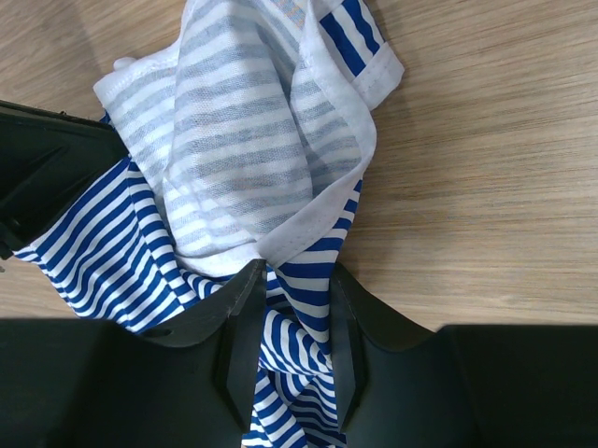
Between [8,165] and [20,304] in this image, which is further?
[20,304]

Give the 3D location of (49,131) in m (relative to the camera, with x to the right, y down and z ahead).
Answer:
(-0.118, -0.043, 0.170)

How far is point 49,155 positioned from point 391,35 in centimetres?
16.7

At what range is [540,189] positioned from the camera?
0.131 metres

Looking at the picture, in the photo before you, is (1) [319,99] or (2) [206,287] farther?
(2) [206,287]

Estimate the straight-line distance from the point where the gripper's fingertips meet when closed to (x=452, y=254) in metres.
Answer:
0.069

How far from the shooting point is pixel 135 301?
0.228 m

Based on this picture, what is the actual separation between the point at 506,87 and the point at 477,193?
3.9 centimetres

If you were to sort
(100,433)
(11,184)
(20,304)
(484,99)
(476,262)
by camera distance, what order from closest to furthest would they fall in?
(100,433) < (484,99) < (476,262) < (11,184) < (20,304)

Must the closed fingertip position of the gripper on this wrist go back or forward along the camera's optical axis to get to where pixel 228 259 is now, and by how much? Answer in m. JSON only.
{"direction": "forward", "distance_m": 0.025}

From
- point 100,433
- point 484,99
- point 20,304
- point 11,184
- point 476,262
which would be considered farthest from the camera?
point 20,304

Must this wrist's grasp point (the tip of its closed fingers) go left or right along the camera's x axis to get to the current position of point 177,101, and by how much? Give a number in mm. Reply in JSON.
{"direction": "left", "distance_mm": 45}

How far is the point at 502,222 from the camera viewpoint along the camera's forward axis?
142 mm

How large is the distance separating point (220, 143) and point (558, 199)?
123 millimetres

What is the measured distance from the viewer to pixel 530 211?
136 mm

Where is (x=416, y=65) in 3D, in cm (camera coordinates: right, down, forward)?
(4.3, -5.8, 13.4)

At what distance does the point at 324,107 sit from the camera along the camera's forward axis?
132mm

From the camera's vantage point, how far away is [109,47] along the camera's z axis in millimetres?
198

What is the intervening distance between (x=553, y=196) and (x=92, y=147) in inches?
8.40

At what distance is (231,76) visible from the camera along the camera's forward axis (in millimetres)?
127

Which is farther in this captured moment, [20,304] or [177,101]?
[20,304]

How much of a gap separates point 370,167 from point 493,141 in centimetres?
4.8

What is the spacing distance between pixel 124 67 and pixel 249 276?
5.12 inches

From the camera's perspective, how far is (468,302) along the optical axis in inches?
6.37

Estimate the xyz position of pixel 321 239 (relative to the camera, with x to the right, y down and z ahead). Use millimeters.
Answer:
(8, 6, 134)

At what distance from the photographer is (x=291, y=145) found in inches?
5.39

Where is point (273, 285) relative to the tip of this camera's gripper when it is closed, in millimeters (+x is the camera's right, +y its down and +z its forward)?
(-9, 9, 10)
